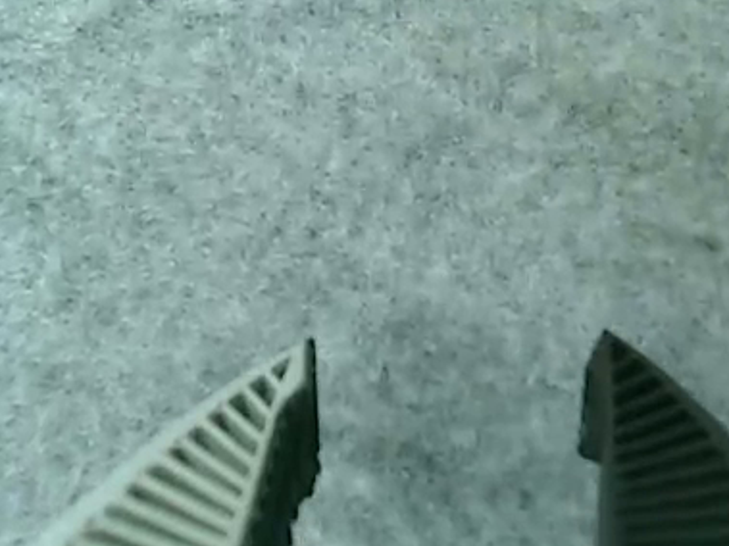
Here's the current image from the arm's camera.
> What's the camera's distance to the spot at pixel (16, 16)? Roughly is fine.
approx. 19 cm
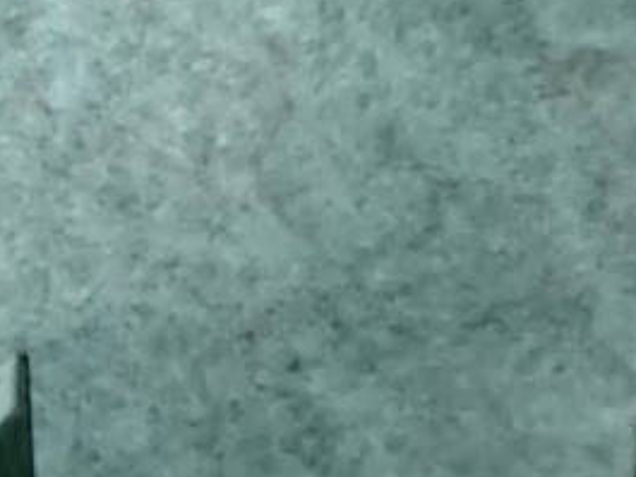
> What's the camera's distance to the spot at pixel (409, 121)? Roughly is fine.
approx. 14 cm
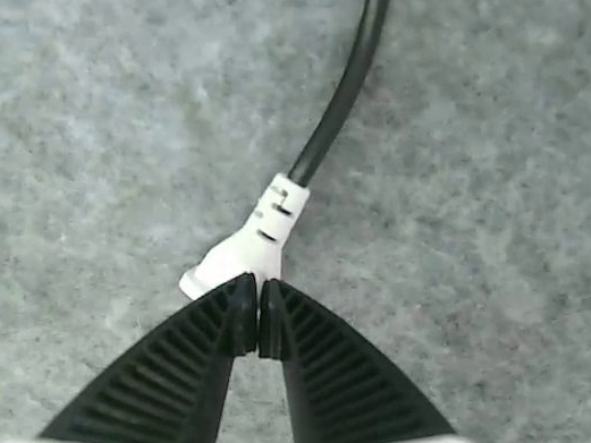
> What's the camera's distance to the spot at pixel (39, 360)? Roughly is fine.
approx. 15 cm
